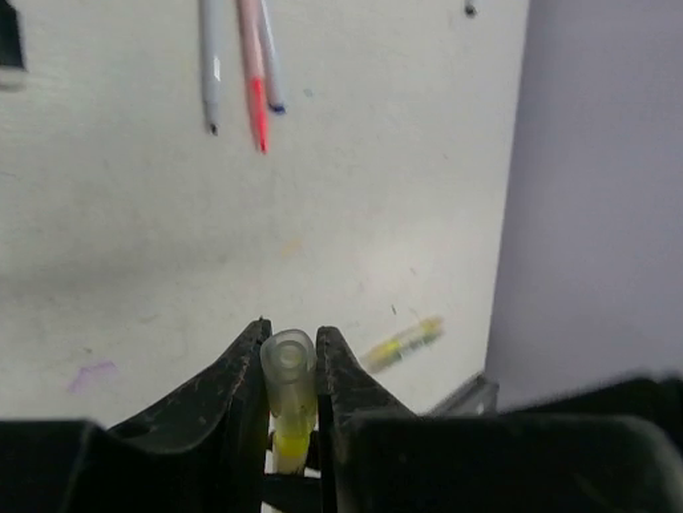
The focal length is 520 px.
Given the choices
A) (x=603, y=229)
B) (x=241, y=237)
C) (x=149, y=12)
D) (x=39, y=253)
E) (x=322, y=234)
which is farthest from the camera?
(x=603, y=229)

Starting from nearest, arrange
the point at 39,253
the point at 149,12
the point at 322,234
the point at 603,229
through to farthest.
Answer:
the point at 39,253
the point at 149,12
the point at 322,234
the point at 603,229

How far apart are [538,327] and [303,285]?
479 millimetres

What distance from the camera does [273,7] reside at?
1.056ft

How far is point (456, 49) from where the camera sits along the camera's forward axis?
52.6 cm

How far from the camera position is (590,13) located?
0.654 meters

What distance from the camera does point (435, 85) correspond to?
50.3cm

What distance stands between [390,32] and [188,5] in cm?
20.1

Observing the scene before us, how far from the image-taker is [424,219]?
533 millimetres

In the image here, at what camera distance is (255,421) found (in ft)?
0.306

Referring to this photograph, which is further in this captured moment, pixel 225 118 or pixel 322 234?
pixel 322 234

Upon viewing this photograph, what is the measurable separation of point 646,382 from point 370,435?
0.431 ft

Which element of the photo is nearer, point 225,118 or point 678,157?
point 225,118

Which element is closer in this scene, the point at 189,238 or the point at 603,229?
the point at 189,238

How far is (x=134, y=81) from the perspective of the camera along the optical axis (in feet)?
0.841

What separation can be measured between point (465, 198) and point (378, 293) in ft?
0.625

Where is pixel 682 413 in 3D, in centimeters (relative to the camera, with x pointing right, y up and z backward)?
(8.7, -4.0, -13.5)

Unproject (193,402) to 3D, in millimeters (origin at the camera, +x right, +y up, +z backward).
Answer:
(-25, -25, -87)

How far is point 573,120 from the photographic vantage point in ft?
2.230

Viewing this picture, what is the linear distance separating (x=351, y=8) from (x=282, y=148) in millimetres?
121

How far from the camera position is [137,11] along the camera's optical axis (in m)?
0.251

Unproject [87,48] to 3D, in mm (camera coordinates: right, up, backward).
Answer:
(-116, 95, -234)

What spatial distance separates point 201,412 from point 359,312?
38.4cm
